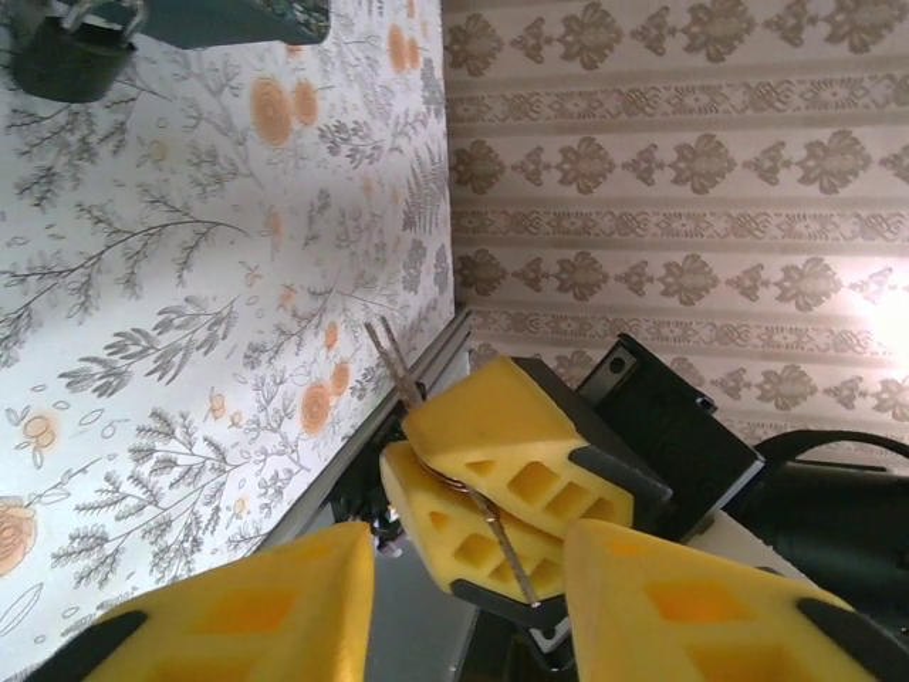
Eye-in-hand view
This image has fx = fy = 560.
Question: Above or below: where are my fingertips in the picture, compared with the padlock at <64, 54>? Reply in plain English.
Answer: In the picture, the fingertips are below the padlock at <64, 54>.

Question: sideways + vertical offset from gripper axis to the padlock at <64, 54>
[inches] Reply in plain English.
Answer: Shift 5.4 in left and 3.1 in up.

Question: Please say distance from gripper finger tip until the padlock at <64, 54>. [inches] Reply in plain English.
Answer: approx 8.3 in

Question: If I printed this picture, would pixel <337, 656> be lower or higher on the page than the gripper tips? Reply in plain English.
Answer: Pixel <337, 656> is lower in the picture.

